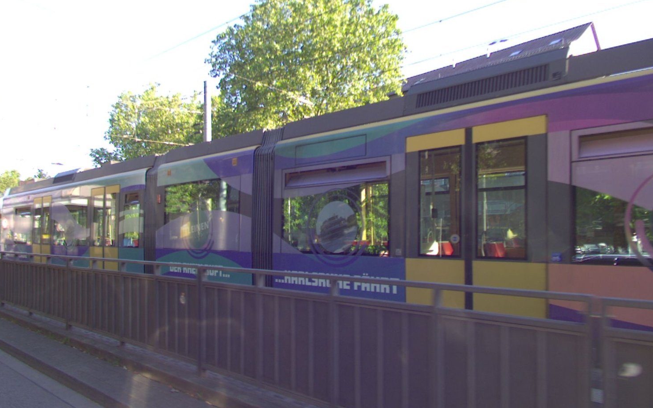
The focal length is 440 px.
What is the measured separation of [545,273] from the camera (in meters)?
4.53

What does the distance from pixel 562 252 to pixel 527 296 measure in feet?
1.81

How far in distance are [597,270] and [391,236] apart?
7.00 ft

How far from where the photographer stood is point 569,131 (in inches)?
178

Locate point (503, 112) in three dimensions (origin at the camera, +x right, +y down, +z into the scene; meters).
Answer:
(1.84, -0.93, 4.88)

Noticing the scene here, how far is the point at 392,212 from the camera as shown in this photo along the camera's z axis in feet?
18.4

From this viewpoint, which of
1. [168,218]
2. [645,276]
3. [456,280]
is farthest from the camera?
[168,218]

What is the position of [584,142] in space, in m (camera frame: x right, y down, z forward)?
(2.46, -0.57, 4.53)

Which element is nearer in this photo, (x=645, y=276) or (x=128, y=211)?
(x=645, y=276)

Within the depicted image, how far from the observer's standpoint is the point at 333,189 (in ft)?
20.4

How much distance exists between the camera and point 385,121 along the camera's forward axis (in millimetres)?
5790

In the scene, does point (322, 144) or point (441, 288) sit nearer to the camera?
point (441, 288)

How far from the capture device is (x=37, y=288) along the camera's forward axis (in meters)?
6.03

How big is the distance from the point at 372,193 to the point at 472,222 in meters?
1.30

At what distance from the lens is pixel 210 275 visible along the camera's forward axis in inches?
304

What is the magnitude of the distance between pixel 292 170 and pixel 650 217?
13.8 feet

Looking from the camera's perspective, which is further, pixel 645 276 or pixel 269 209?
pixel 269 209

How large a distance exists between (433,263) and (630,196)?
192cm

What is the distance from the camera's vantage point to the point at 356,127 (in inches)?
238

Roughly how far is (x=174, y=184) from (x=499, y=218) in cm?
621

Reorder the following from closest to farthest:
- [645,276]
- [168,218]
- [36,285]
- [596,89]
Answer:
[645,276]
[596,89]
[36,285]
[168,218]

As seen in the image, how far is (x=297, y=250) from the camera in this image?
6497 millimetres

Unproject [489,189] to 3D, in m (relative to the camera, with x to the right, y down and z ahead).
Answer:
(1.75, -0.15, 5.00)
